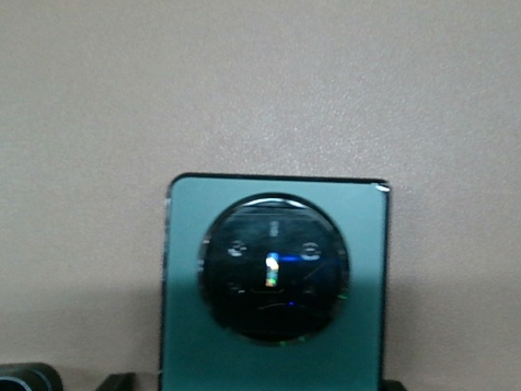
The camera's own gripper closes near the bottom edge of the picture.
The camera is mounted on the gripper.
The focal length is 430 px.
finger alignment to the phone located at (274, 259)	right by 0.3 inches, up by 2.2 inches
